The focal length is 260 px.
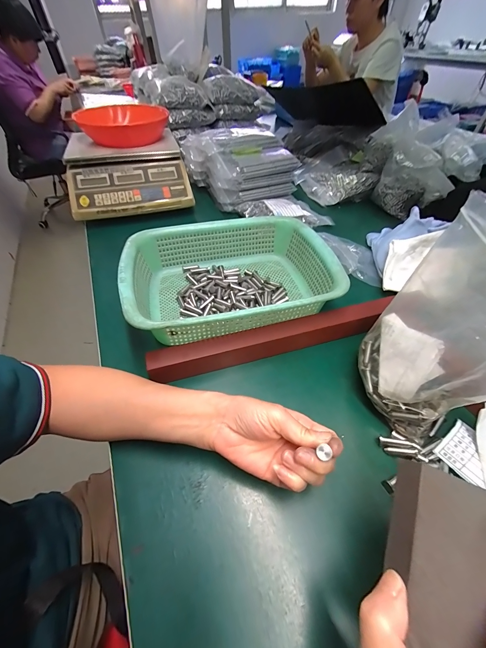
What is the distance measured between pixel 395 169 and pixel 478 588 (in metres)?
0.695

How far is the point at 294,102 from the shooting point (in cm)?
87.2

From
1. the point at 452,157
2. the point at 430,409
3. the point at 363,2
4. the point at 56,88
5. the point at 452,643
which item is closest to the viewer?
the point at 452,643

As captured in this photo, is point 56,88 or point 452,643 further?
point 56,88

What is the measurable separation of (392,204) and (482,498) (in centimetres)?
61.1

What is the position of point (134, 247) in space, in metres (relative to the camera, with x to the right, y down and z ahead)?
(-0.163, -0.114, 0.389)

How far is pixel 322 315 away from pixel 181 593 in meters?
0.313

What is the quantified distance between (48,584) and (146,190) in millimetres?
647

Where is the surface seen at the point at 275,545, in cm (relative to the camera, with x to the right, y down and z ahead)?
(2.8, 19.2, 22.5)

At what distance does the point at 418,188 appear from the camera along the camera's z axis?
0.572m

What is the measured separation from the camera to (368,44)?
1.133 meters

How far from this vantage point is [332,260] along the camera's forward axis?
373mm

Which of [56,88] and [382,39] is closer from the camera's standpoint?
[382,39]

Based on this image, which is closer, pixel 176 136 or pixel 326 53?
pixel 176 136

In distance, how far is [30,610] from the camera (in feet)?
0.826

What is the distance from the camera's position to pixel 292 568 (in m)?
0.216

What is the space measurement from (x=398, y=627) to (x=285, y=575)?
0.345 feet

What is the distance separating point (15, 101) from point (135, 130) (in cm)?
132.6

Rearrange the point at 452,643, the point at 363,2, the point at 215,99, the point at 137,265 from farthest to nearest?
the point at 363,2 → the point at 215,99 → the point at 137,265 → the point at 452,643

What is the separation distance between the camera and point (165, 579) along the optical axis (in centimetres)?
21.0

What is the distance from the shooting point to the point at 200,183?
0.682 metres

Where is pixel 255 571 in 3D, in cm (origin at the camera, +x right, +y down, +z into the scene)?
(1.0, 20.4, 21.4)

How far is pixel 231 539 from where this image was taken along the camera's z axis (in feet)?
0.744
